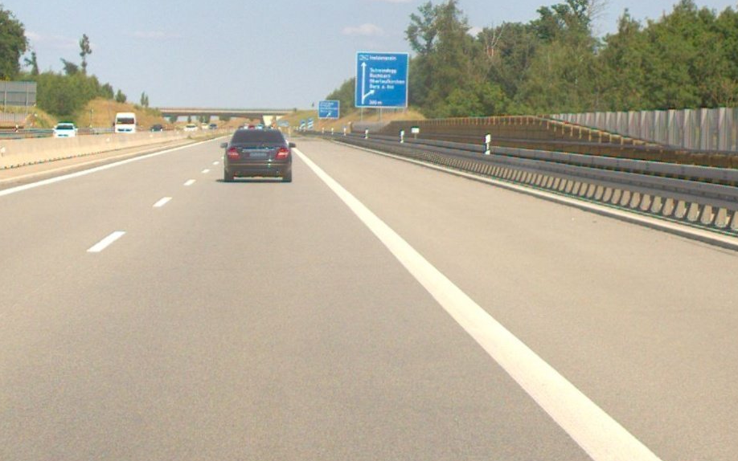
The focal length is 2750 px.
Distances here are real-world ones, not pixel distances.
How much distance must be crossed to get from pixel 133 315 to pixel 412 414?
711cm

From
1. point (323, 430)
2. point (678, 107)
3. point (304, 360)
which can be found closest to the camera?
point (323, 430)

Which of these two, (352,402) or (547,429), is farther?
(352,402)

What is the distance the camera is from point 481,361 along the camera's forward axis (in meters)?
17.5

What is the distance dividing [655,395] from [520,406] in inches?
41.2

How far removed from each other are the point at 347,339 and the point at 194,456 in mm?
6594

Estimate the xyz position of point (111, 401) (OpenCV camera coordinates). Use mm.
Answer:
(-1391, 917, 14889)

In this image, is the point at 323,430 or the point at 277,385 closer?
the point at 323,430

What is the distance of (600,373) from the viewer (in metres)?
16.6

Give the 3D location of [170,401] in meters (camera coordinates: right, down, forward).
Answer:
(-1.06, 0.91, 14.76)

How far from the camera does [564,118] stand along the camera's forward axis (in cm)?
7791

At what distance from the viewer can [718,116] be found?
169ft

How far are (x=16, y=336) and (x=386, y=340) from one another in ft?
8.39

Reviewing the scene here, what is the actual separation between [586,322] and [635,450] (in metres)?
7.99

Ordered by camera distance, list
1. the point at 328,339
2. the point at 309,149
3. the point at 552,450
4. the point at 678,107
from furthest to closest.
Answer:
the point at 309,149 > the point at 678,107 > the point at 328,339 > the point at 552,450

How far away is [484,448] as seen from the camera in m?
12.8

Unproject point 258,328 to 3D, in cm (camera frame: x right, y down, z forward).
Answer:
(-80, 71, 1994)

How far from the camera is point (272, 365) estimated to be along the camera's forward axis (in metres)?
17.1

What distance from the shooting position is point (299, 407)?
14584 millimetres

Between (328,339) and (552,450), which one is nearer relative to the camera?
(552,450)

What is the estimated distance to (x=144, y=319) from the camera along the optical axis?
823 inches

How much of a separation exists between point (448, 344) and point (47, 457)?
6556 mm

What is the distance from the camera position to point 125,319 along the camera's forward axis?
20926 mm
